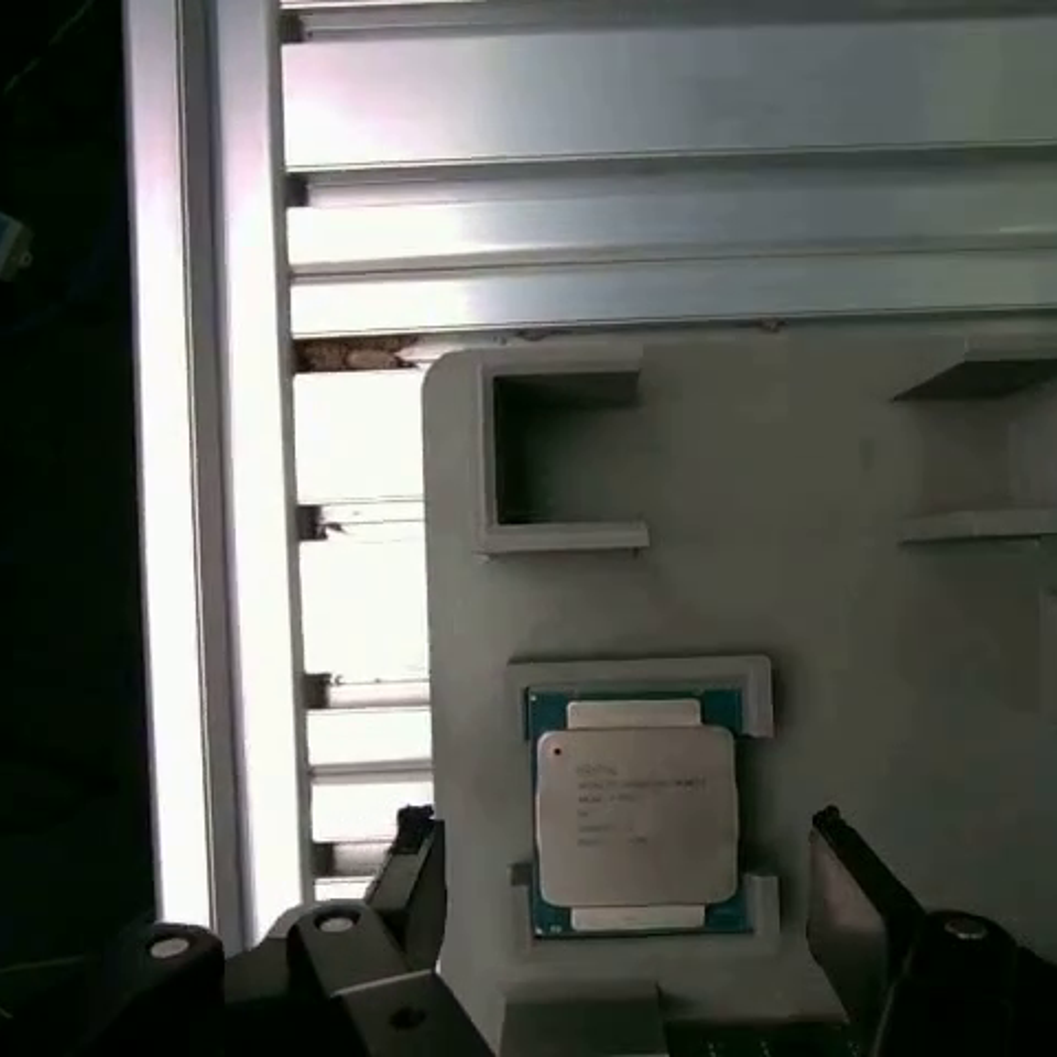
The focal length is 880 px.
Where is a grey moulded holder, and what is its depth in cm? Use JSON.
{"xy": [1025, 430], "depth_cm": 19.5}
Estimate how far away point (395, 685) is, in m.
0.208
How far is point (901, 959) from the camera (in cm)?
10.6
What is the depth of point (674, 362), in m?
0.202
